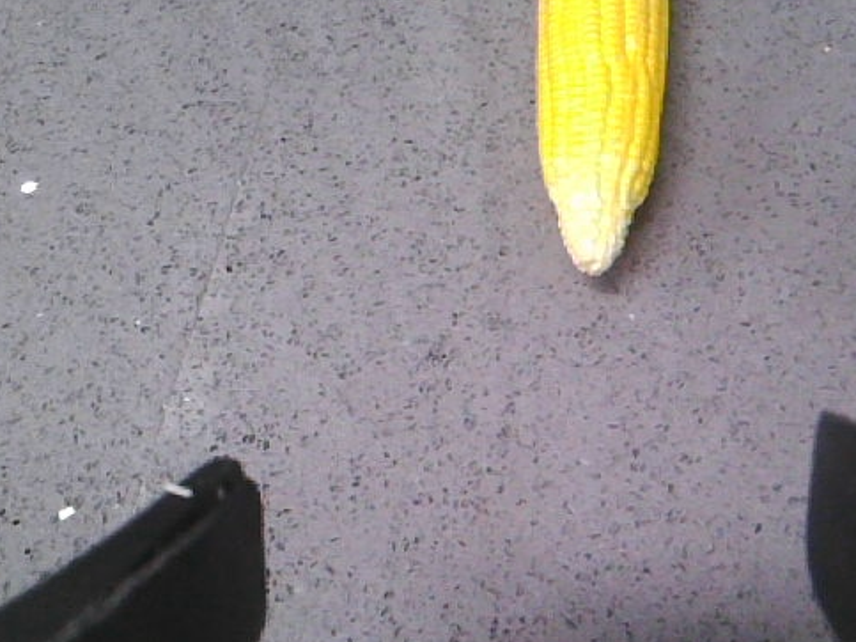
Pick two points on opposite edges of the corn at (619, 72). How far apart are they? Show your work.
Actual size ≈ 4.6 cm
Edge pixels: (537, 71), (665, 74)
Size in the image = sqrt((665 - 537)^2 + (74 - 71)^2) = 128 px
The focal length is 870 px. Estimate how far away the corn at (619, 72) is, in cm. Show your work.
Depth = focal length * actual size / size in the image = 870 * 4.6 / 128 = 31.3 cm
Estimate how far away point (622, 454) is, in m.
0.271
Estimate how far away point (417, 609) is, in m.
0.248
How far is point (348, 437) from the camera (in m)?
0.276
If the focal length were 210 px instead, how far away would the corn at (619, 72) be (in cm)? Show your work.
Depth = focal length * actual size / size in the image = 210 * 4.6 / 128 = 7.5 cm
